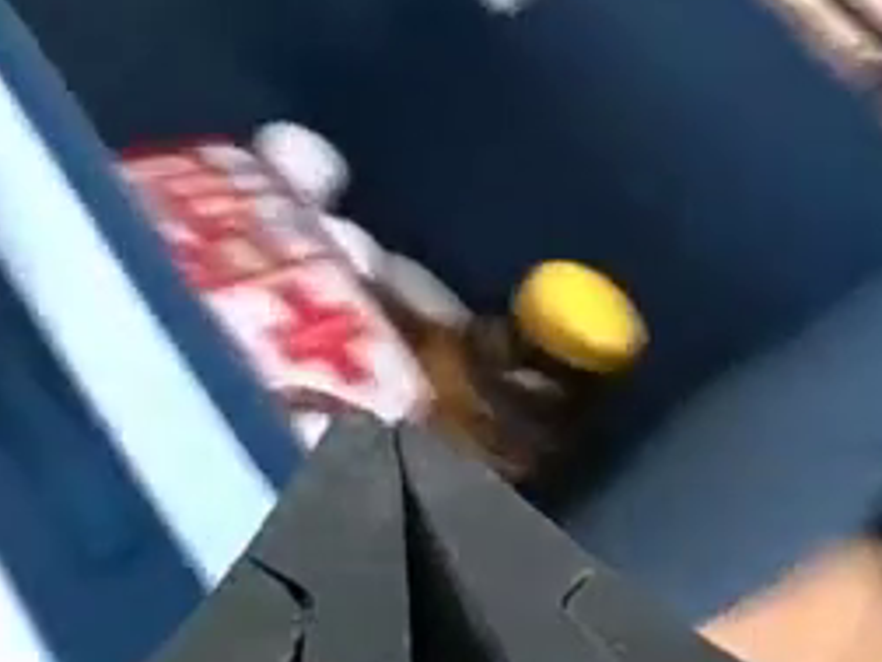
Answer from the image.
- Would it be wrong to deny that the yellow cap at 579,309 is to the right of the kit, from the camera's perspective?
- yes
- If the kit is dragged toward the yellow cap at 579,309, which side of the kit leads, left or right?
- right
